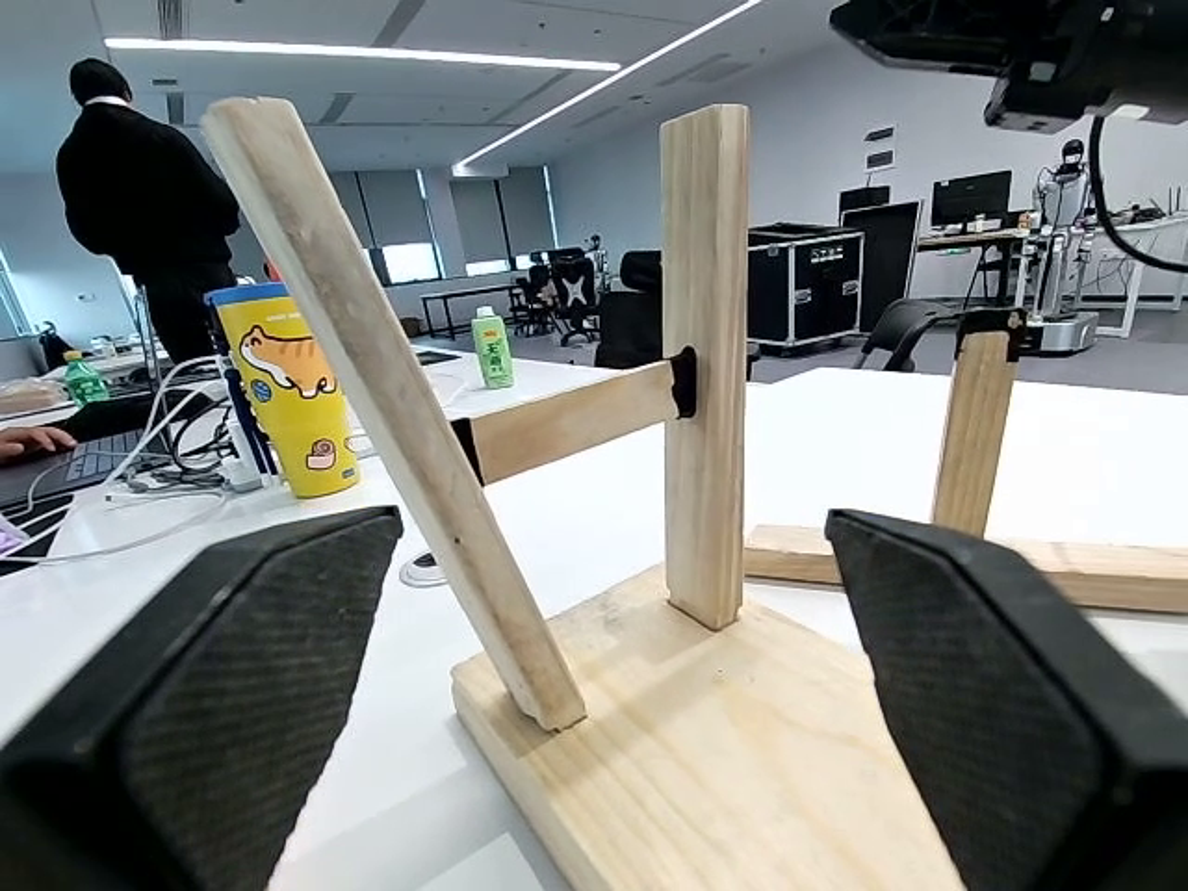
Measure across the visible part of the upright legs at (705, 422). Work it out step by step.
Physical size ≈ 21.4 cm
Edges: (705, 108), (705, 626)
Size in the image = 626 - 108 = 518 px
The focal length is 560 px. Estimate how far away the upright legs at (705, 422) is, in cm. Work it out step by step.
Distance from the camera = focal length * physical size / size in the image = 560 * 21.4 / 518 = 23.1 cm
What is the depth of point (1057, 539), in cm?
33.2
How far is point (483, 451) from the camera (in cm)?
19.2
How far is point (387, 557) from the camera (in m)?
0.092
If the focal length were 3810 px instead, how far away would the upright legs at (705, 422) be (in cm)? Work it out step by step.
Distance from the camera = focal length * physical size / size in the image = 3810 * 21.4 / 518 = 157.4 cm
